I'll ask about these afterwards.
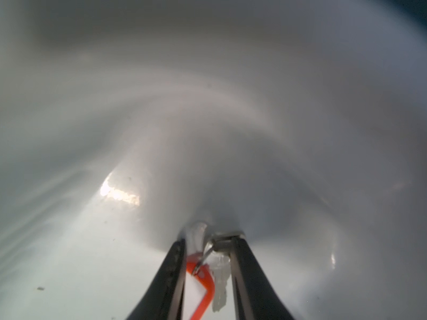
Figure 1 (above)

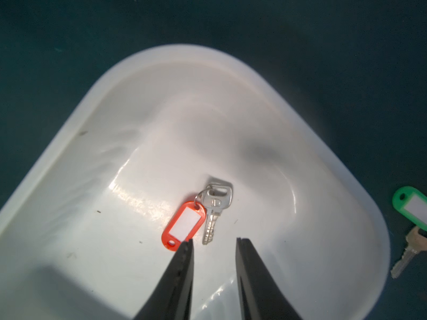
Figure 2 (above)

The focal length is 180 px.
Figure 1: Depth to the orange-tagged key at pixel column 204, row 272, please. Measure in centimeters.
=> 9.4cm or so.
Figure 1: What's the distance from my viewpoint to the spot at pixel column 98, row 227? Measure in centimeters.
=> Depth: 8.5cm.
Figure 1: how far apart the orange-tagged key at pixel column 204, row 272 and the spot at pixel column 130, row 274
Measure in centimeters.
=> Roughly 3.9cm.
